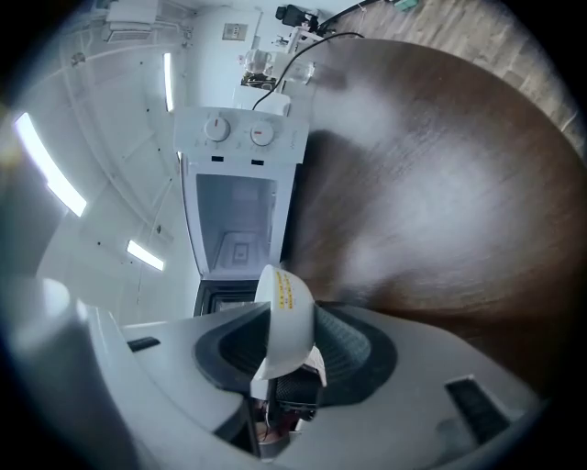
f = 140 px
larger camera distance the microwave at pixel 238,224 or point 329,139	microwave at pixel 238,224
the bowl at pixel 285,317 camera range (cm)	8.8
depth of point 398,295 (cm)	8.5
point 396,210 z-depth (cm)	9.2
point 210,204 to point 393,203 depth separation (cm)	20.3
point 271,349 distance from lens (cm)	7.8
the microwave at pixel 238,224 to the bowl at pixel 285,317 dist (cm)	55.5
